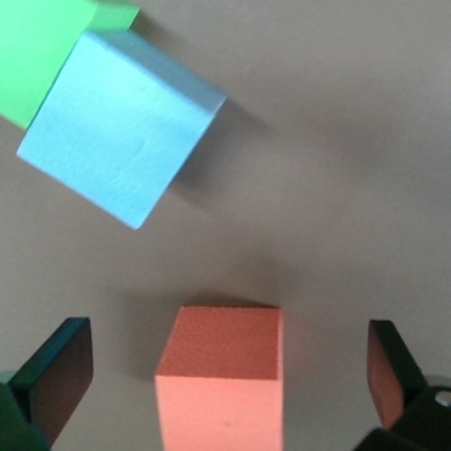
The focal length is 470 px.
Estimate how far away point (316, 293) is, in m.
0.276
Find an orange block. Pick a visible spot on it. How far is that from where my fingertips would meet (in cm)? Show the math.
Where the fingertips would meet: pixel (229, 346), depth ≈ 16.4 cm
Orange block: pixel (221, 377), depth ≈ 22.4 cm
Forward = object depth - fingertip depth = 22.4 - 16.4 = 6.0 cm
Right of the fingertips ≈ -0.7 cm
Down from the fingertips ≈ 3.8 cm
Total distance = sqrt(forward^2 + right^2 + down^2) = sqrt(6.0^2 + (-0.7)^2 + 3.8^2) = 7.1 cm
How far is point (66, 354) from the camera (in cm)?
13.1
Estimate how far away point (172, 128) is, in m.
0.187
